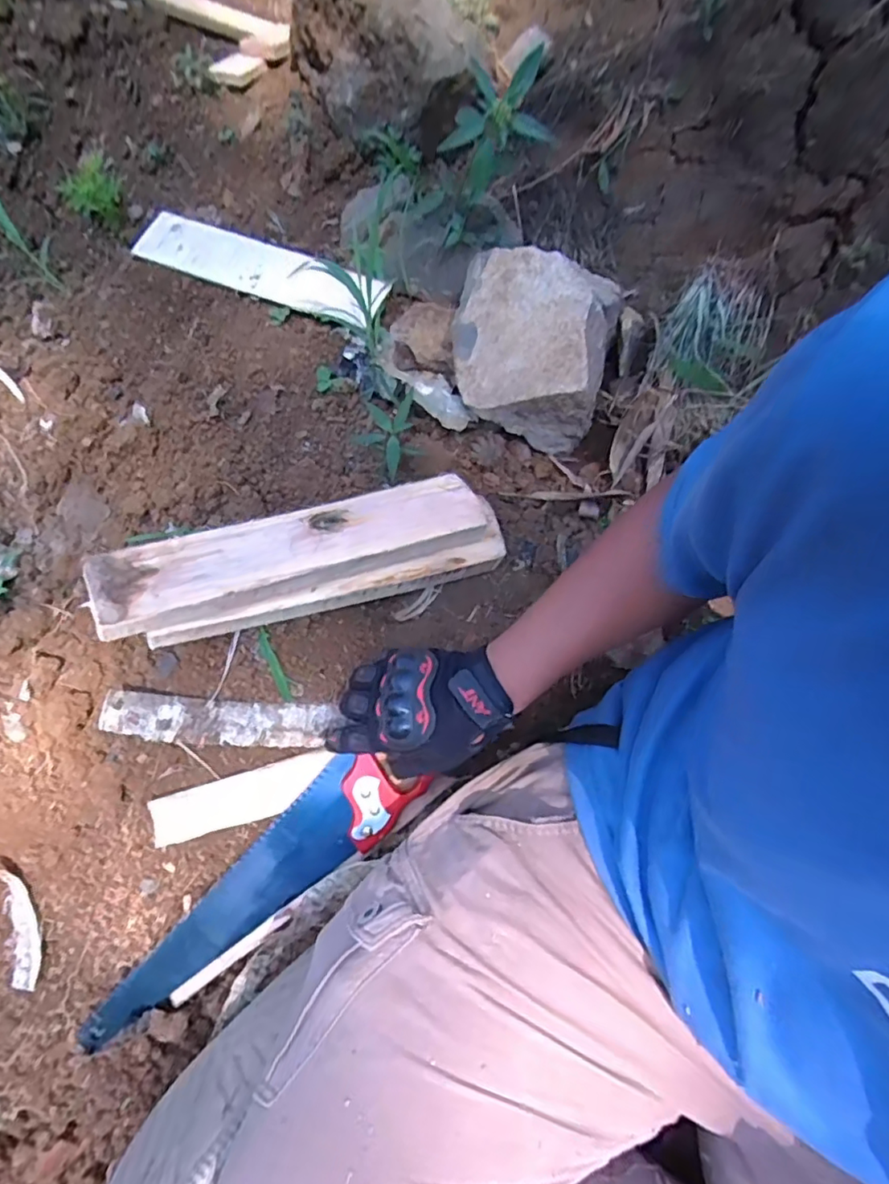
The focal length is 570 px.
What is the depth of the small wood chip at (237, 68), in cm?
101.1
